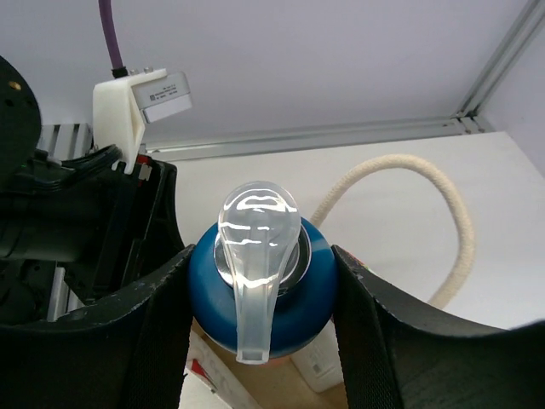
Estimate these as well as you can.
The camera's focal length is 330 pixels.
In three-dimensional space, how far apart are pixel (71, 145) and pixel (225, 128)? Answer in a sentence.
Measured in 3D, the distance from pixel (71, 145) to pixel (225, 128) is 9.9 inches.
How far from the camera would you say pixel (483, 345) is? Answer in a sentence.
From the lens, pixel (483, 345) is about 1.7 inches away.
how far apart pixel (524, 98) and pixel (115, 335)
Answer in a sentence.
The real-world distance between pixel (524, 98) and pixel (115, 335) is approximately 28.4 inches.
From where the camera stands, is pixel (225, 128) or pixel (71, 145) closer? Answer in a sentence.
Of pixel (225, 128) and pixel (71, 145), the lower depth value goes to pixel (71, 145).
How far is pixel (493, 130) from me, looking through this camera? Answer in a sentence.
Seen from the camera, pixel (493, 130) lies at a depth of 24.8 inches.
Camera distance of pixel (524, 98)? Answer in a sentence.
The distance from the camera to pixel (524, 98) is 22.5 inches.
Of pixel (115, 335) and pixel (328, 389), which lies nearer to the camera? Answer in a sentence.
Pixel (115, 335) and pixel (328, 389) differ in depth, and the closer of them is pixel (115, 335).
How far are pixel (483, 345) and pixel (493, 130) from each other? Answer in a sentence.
Going straight from pixel (483, 345) to pixel (493, 130) covers 28.5 inches.
